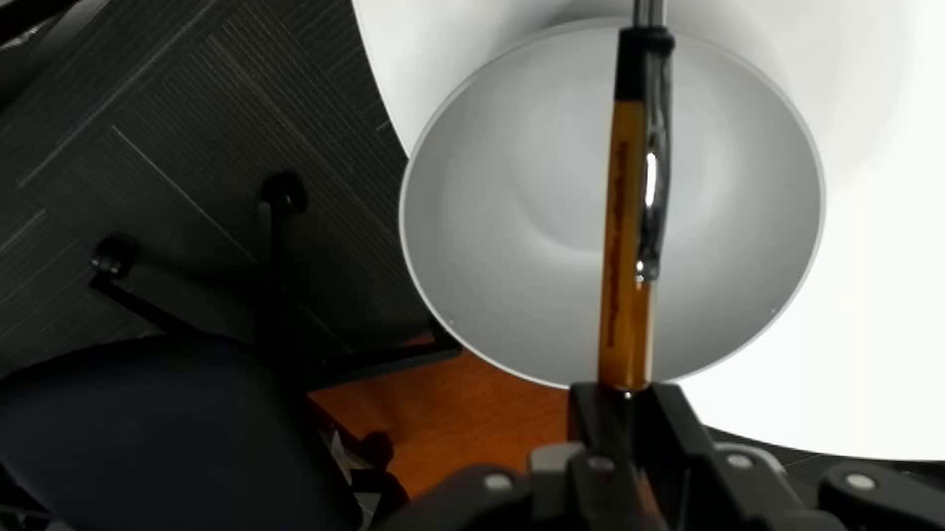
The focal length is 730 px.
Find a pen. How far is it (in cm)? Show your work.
Position in the image: (627, 229)
Edge pixels: (608, 189), (667, 193)
Apparent size = sqrt((667 - 608)**2 + (193 - 189)**2) = 59 px
Physical size ~ 1.2 cm
Depth = focal length * physical size / apparent size = 730 * 1.2 / 59 = 14.8 cm
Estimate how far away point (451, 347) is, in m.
1.241
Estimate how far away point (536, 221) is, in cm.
36.9
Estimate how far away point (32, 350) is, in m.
1.540
